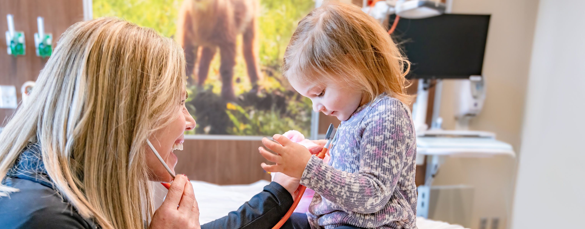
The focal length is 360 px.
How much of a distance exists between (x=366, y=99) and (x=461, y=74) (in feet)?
4.15

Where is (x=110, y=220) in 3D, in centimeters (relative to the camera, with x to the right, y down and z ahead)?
(-32, 19, 68)

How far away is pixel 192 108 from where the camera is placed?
2327 millimetres

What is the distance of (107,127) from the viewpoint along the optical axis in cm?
68

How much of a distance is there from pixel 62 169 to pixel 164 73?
0.24 meters

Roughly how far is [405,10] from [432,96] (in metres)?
0.89

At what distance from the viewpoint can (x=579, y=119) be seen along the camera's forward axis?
1.61 m

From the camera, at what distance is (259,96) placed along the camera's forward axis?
2.35 m

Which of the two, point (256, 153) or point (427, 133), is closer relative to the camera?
point (427, 133)

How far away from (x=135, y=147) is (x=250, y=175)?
1.75 meters

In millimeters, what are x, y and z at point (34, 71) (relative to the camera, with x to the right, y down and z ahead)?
(-1451, -242, 2177)

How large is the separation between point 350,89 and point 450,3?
162cm

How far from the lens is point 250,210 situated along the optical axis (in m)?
1.03

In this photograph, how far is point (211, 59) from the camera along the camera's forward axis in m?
2.26

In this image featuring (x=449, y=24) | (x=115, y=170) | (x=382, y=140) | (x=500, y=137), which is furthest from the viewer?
(x=500, y=137)

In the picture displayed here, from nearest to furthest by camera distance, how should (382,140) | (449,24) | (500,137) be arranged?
(382,140)
(449,24)
(500,137)

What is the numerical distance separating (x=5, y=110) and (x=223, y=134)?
1.21 m

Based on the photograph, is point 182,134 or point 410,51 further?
point 410,51

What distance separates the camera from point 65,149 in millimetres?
642

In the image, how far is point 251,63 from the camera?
2293 mm

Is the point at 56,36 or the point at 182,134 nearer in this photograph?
the point at 182,134

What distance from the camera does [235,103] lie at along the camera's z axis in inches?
92.3

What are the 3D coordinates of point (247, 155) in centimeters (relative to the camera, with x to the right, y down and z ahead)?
(-28, 27, 238)
